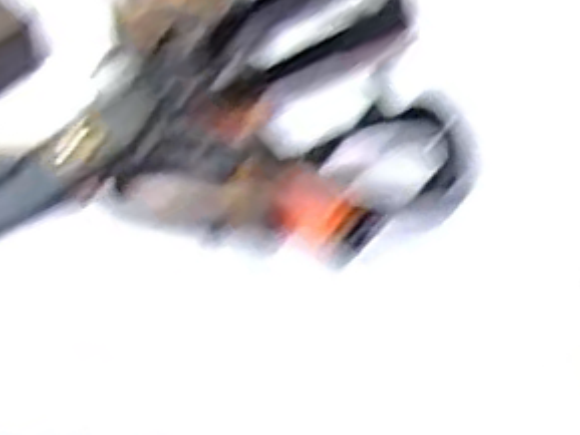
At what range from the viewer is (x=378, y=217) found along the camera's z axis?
38.2 cm

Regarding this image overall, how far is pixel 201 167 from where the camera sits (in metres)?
0.386

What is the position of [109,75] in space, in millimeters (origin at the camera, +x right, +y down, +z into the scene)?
(-63, -49, 407)

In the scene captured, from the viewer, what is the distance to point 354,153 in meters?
0.395

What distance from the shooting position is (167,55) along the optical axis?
1.370 ft

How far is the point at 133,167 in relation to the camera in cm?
39.1

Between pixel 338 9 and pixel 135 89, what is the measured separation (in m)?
0.080

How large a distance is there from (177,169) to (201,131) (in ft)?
0.055

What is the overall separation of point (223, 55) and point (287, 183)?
0.059 metres

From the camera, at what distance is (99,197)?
1.278 feet

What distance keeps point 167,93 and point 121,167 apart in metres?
0.031

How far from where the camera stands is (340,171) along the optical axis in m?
0.399

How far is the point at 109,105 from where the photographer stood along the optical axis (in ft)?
1.297

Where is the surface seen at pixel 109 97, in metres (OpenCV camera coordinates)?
(-0.061, -0.041, 0.397)

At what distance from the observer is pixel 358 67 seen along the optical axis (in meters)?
0.419

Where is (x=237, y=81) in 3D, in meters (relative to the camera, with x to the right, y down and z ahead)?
(-0.018, -0.047, 0.407)
